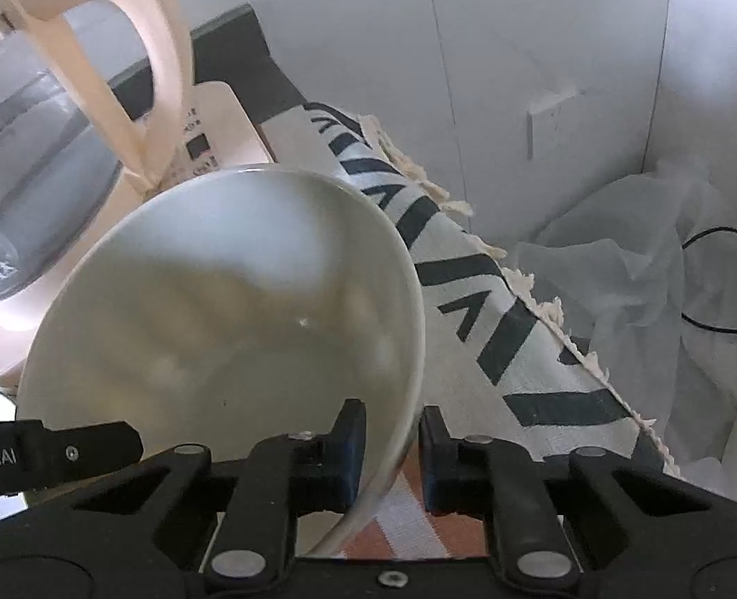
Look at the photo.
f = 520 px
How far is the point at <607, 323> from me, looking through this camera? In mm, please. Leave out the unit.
667
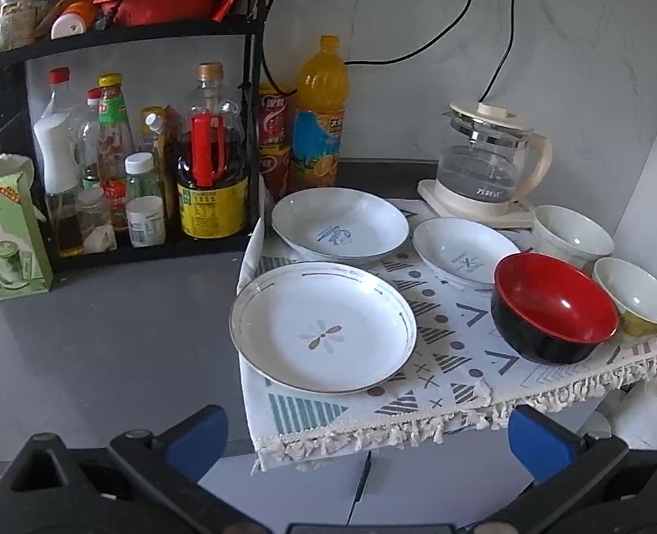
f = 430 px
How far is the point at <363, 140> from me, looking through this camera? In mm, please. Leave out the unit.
793
